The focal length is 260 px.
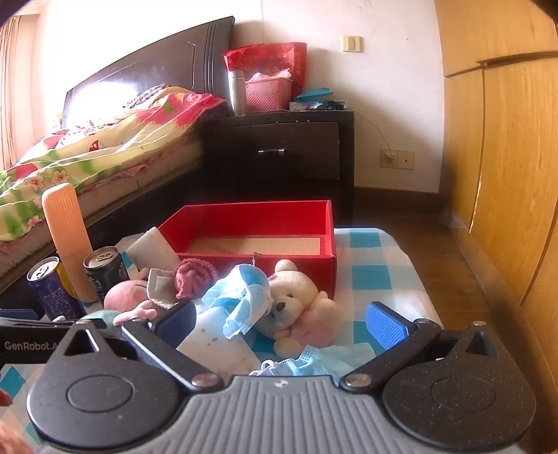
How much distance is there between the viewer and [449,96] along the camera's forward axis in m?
0.806

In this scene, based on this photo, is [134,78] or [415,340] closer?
[415,340]

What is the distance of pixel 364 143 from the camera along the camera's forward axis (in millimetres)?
1104

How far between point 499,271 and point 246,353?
72.0 cm

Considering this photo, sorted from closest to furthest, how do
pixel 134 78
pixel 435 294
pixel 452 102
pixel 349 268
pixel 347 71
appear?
pixel 349 268 → pixel 435 294 → pixel 452 102 → pixel 347 71 → pixel 134 78

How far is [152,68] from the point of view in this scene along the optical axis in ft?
3.397

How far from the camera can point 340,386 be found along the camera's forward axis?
0.181 ft

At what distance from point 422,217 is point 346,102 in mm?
647

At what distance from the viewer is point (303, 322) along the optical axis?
24.0 cm

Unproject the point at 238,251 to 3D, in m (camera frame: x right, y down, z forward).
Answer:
(-0.073, 0.014, 0.436)

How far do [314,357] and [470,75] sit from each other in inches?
39.03

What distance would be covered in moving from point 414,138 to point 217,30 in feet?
3.468

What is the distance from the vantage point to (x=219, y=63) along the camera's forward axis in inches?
37.23

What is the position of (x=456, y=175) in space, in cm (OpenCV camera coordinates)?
(71.0, -27.7, 85.4)

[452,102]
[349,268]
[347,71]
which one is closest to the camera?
[349,268]

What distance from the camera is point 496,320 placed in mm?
525

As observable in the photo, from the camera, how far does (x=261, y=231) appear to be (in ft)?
1.561

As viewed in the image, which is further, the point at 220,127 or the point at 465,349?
the point at 220,127

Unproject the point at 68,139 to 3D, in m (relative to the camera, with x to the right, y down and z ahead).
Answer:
(-1.069, -0.522, 0.905)

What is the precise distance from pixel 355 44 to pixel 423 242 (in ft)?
3.026

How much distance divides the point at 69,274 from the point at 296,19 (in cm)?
129.9

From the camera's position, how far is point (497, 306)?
0.528 metres
